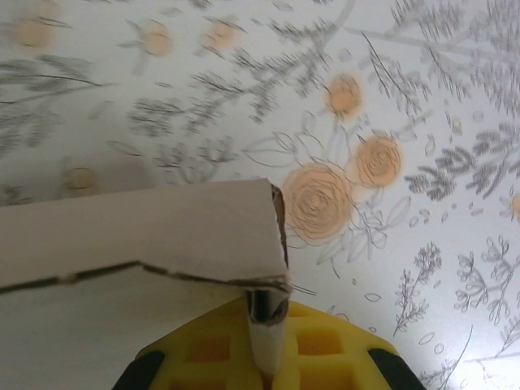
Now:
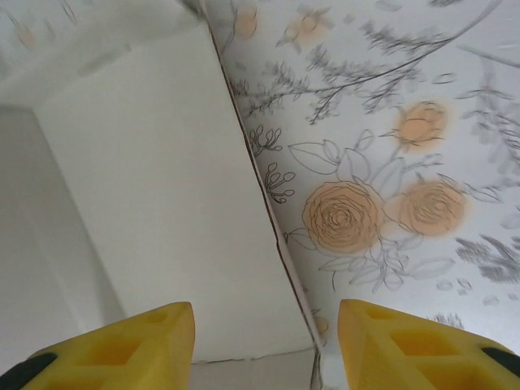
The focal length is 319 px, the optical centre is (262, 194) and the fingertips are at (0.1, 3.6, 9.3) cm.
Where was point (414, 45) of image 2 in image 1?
[315, 34]
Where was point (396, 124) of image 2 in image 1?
[326, 100]
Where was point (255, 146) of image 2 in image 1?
[208, 163]
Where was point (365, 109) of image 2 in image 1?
[298, 94]
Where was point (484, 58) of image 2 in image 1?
[363, 34]
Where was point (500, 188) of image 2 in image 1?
[412, 126]
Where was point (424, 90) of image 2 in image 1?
[335, 68]
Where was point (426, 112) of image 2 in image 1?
[343, 84]
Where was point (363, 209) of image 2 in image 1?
[331, 184]
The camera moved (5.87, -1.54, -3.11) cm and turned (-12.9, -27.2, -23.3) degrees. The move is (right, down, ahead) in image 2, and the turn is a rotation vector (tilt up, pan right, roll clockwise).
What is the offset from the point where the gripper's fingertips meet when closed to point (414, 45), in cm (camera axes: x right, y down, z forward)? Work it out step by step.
Match in image 1: (315, 34)
Lens distortion: small
With the camera's turn undone = (315, 34) rotated by (12.9, 27.2, 23.3) degrees = (646, -49)
Parallax in x = 646 − 414 = 232 px
Pixels from centre = 646 − 262 = 384 px
Depth = (focal length × move right − pixels from centre × move ahead) / parallax = (319 × 5.87 − 384 × (-3.11)) / 232 = (1872.53 − (-1194.24)) / 232 = 3066.77 / 232 = 13.2 cm
Right of the camera ≈ 6.4 cm
Down from the camera ≈ -6.3 cm
From the fingertips = (right, down, depth) − fingertips = (6.4, -6.3, 13.2) − (0.1, 3.6, 9.3) = (6.3, -9.9, 3.9) cm
Between the fingers? no
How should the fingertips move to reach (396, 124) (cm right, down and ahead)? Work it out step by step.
Match in image 1: (326, 100)
Lens distortion: small
With the camera's turn undone = (326, 100) rotated by (12.9, 27.2, 23.3) degrees = (602, 60)
Parallax in x = 602 − 396 = 206 px
Pixels from centre = 602 − 262 = 340 px
Depth = (focal length × move right − pixels from centre × move ahead) / parallax = (319 × 5.87 − 340 × (-3.11)) / 206 = (1872.53 − (-1057.4)) / 206 = 2929.93 / 206 = 14.2 cm
Right of the camera = (x − centre x) × depth / focal length = (396 − 262) × 14.2 / 319 = 6.0 cm
Down from the camera = (y − centre y) × depth / focal length = (124 − 194) × 14.2 / 319 = -3.1 cm
From the fingertips = (right, down, depth) − fingertips = (6.0, -3.1, 14.2) − (0.1, 3.6, 9.3) = (5.9, -6.7, 4.9) cm
Between the fingers? no
